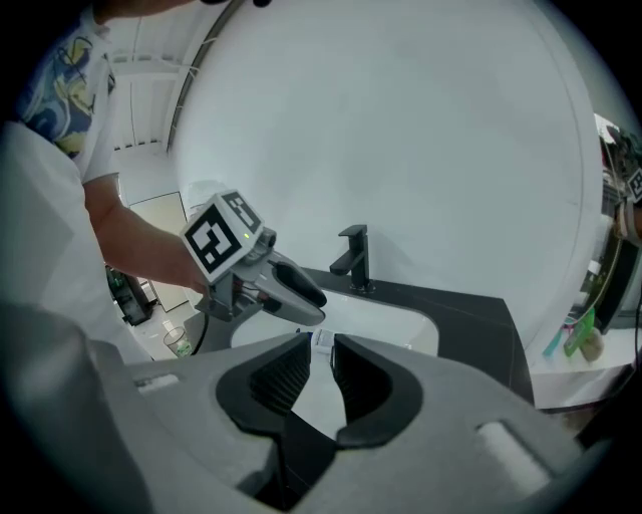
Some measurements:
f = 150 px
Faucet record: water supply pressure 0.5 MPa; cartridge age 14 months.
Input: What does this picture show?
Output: A wide-angle view from a gripper over a white sink with a black faucet, while a person holds another gripper with black-and-white square markers beside it.
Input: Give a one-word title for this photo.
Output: Washbasin
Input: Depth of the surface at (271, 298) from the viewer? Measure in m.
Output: 0.164
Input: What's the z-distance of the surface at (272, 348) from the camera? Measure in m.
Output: 0.076
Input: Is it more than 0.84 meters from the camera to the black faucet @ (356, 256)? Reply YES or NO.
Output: NO.
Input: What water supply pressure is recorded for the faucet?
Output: 0.5 MPa
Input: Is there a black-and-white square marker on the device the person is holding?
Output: Yes, the device has black-and-white square markers on it.
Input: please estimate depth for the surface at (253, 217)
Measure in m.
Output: 0.171
